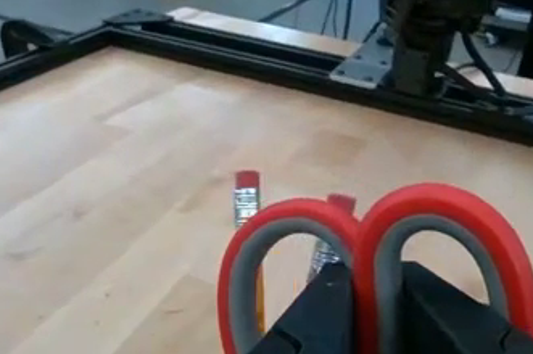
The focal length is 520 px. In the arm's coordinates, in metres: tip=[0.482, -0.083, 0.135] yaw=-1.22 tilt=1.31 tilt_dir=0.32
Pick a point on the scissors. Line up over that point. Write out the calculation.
Scissors: pixel (385, 242)
Going straight down, the gripper lands at: (371, 280)
Error right in the image ~ 0.000 m
Error up in the image ~ -0.005 m, ignoring height (the point only appears above the landing spot because of the viewpoint)
Image right, in the arm's axes = (cos(yaw), sin(yaw)) = (cos(-1.22), sin(-1.22)) = (0.344, -0.939)
Image up, in the arm's axes = (-sin(yaw), cos(yaw)) = (0.939, 0.344)
Move = error right * image right + error up * image up = 0.000 * (0.344, -0.939) + (-0.005) * (0.939, 0.344) = (-0.005, -0.002) m
Goal = tip + move = (0.482, -0.083) + (-0.005, -0.002) = (0.477, -0.085) m
Length of the move = sqrt((-0.005)**2 + (-0.002)**2) = 0.005 m
Lined up to begin with (within 0.02 m)? 0.005 < 0.02, so yes
